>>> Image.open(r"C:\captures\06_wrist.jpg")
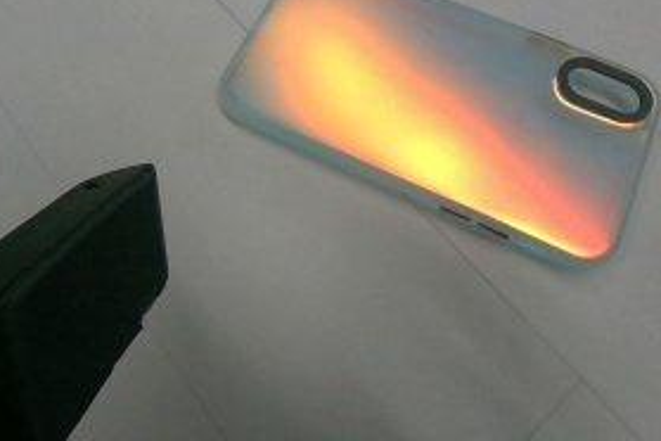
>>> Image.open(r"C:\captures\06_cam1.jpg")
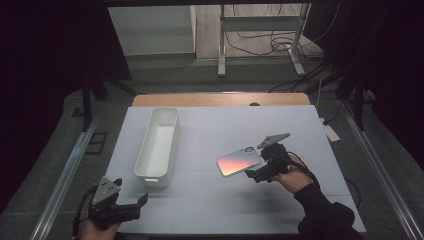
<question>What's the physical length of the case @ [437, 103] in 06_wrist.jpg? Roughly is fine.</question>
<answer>15cm</answer>
